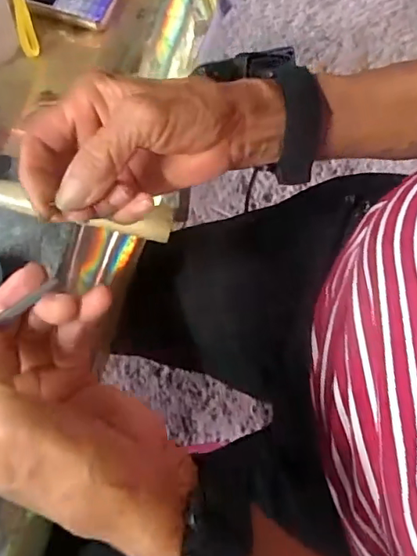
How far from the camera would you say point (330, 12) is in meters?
1.240

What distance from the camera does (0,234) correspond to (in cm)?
33.6

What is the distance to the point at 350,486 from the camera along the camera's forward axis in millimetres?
311

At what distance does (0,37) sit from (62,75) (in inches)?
2.55

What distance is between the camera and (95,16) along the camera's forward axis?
1.542 ft

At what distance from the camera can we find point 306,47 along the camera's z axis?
1178mm

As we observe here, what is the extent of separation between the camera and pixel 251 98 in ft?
0.842

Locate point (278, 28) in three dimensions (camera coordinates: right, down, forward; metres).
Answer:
(0.172, -0.624, 1.220)

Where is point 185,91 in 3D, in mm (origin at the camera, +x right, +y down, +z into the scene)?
(-12, -91, 237)

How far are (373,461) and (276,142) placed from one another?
6.70 inches

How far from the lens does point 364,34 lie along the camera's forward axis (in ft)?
4.023

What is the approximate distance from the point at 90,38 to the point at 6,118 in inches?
4.77

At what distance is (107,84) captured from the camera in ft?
0.785

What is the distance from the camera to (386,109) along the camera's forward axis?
0.999 ft

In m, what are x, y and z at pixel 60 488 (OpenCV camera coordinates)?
(-0.051, 0.069, 0.183)

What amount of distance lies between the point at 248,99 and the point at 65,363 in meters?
0.157
